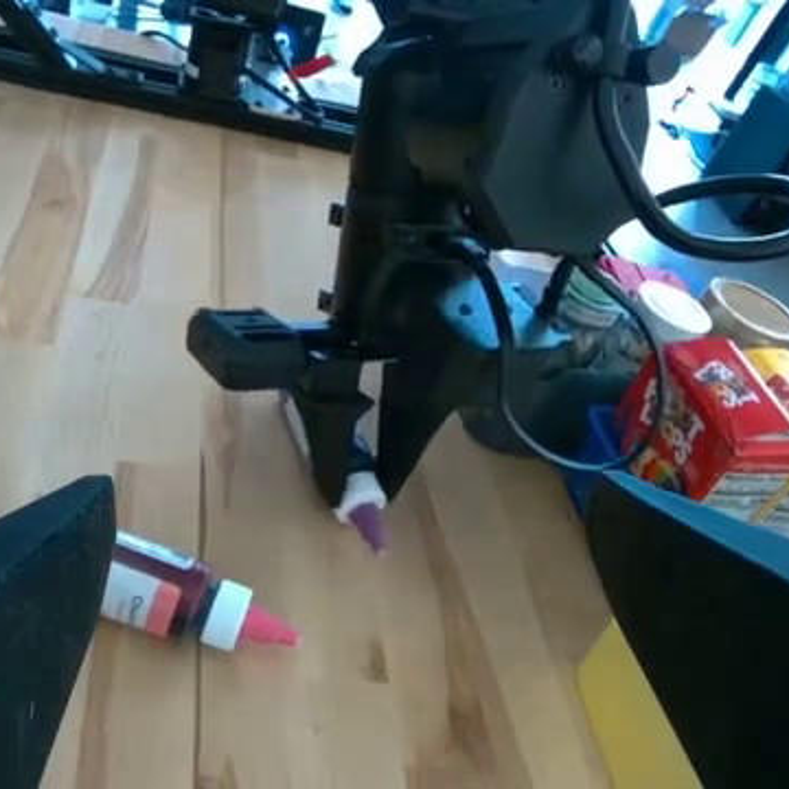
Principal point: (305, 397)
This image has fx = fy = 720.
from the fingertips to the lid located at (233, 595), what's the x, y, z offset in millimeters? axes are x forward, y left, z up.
191, 38, -66
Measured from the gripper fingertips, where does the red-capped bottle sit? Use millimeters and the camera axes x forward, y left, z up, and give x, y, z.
180, 64, -63
